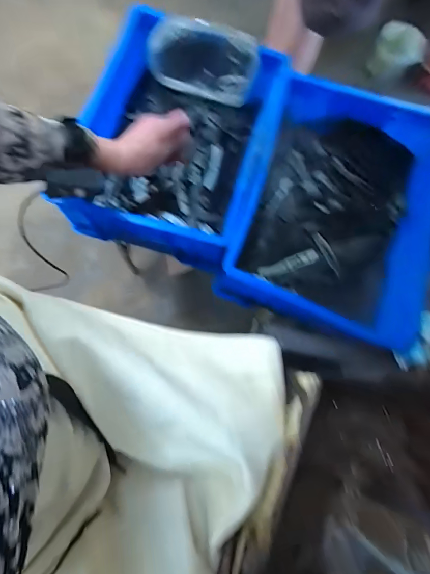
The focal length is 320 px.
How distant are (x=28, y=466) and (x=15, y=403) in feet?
0.14

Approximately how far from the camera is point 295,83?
0.59 m

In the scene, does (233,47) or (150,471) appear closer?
(150,471)

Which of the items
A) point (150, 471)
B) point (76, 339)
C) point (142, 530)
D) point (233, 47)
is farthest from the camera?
point (233, 47)

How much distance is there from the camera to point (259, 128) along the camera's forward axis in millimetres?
572

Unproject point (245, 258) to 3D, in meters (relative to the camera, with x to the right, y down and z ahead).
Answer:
(0.050, -0.049, 0.575)

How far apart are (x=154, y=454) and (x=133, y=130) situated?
0.43m

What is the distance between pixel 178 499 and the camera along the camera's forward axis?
0.42 m

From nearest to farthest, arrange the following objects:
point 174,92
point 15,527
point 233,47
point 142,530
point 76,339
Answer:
point 15,527
point 76,339
point 142,530
point 233,47
point 174,92

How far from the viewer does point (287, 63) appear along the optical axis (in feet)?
2.04

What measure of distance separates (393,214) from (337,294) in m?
0.18

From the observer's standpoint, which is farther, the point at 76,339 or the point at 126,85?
the point at 126,85

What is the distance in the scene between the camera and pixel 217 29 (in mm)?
553

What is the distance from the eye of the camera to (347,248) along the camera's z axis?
0.62 metres

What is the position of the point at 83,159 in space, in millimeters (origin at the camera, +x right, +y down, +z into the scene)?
(-166, -158, 395)

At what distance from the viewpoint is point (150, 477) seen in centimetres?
44.4

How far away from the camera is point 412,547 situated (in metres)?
0.40

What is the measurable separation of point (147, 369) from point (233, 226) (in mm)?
263

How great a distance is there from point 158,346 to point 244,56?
53.1cm

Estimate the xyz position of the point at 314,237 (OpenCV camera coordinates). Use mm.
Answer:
(179, -91, 613)

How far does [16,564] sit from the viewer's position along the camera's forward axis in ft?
0.59

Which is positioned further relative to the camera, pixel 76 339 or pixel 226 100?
pixel 226 100

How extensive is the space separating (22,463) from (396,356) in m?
0.51
